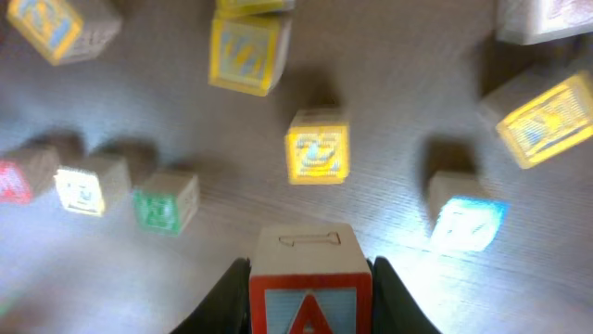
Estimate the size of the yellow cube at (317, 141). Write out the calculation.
Physical size ≈ 4.4 cm
Endpoints: (317, 109), (317, 184)
Size in pixels = 184 - 109 = 75 px
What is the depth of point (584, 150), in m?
0.16
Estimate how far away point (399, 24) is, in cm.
15.1
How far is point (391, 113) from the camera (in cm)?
17.3
